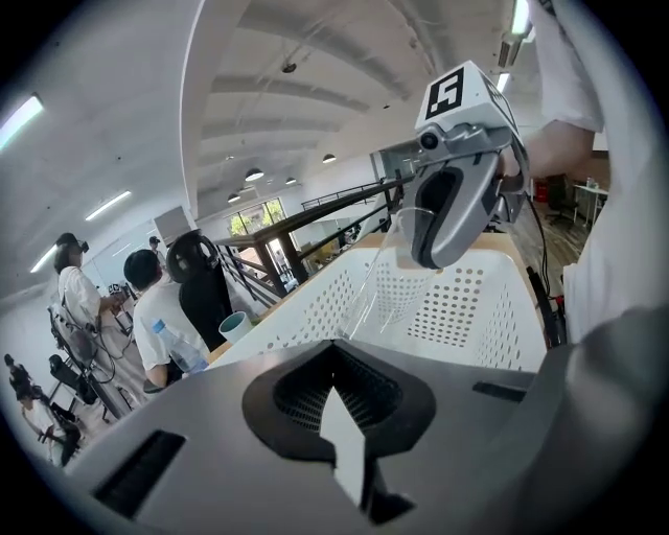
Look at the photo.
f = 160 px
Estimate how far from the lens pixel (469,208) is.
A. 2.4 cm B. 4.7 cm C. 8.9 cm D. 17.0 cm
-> C. 8.9 cm
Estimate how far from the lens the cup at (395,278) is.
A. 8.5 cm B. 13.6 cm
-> B. 13.6 cm
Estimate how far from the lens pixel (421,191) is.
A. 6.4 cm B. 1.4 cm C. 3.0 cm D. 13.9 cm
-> D. 13.9 cm
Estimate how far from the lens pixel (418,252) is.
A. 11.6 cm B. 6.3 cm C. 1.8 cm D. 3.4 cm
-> A. 11.6 cm
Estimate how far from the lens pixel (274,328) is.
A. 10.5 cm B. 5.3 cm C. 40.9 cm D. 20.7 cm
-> D. 20.7 cm
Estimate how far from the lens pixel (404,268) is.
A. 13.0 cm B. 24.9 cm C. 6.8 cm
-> A. 13.0 cm
